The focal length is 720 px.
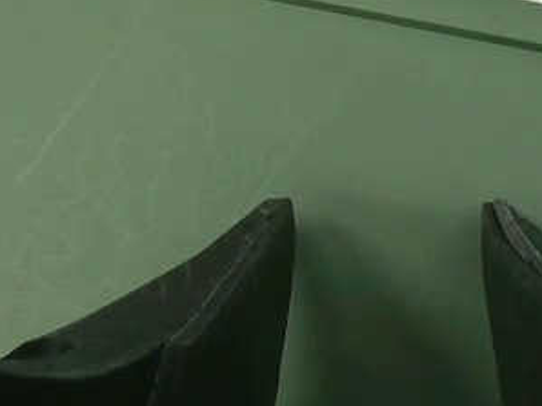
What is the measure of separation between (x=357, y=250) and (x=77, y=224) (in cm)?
6.5

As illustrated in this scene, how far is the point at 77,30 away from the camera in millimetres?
181

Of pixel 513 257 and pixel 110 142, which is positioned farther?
pixel 110 142

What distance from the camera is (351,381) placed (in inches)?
5.93

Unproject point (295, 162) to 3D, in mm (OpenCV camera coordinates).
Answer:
(6, -9, 161)

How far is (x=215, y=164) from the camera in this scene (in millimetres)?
166

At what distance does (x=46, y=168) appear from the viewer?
177mm

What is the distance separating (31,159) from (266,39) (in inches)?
2.44

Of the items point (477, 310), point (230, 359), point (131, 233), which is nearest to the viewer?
point (230, 359)

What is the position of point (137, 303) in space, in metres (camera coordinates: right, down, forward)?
(-0.017, 0.012, 0.097)

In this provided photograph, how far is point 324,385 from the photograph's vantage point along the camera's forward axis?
0.152 metres

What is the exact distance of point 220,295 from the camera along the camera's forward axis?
0.098 m

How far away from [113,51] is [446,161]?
0.277ft

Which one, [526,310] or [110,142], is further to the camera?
[110,142]

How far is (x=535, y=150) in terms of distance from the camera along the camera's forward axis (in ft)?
0.480

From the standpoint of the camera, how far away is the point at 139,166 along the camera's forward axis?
0.561 feet

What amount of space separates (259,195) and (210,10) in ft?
0.154

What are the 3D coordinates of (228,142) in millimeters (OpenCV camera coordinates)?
(-9, -14, 166)

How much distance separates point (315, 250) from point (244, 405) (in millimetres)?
54

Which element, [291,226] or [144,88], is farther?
[144,88]

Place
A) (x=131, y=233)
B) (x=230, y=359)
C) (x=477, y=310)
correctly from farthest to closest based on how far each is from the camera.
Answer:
(x=131, y=233)
(x=477, y=310)
(x=230, y=359)

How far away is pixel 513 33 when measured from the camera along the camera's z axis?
0.148m

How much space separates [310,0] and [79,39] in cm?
5.8
